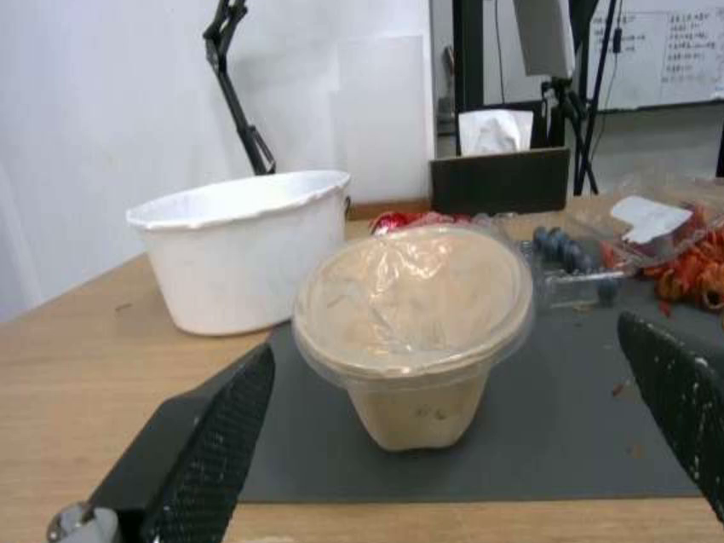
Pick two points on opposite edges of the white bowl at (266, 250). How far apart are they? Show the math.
Actual size ≈ 18.0 cm
Opposite edges: (154, 271), (343, 237)
Size in pixels = √((343 - 154)² + (271 - 237)²) = 192 px
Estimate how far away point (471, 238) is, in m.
0.329
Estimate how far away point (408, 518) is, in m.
0.200
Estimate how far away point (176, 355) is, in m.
0.373
